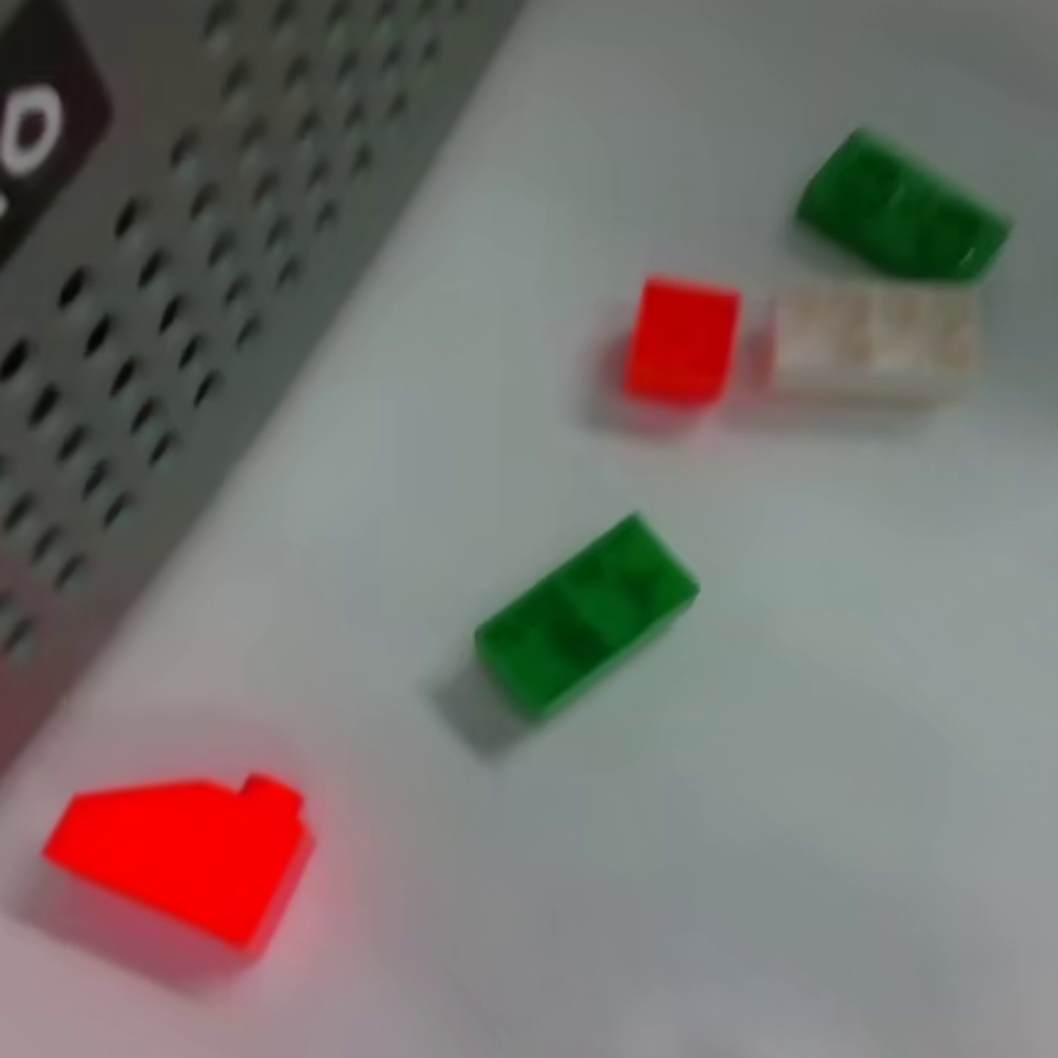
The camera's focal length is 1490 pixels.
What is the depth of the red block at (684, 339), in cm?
23.8
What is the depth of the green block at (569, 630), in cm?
22.6
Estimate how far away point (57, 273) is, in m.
0.155
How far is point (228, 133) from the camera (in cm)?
17.4
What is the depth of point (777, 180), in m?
0.259
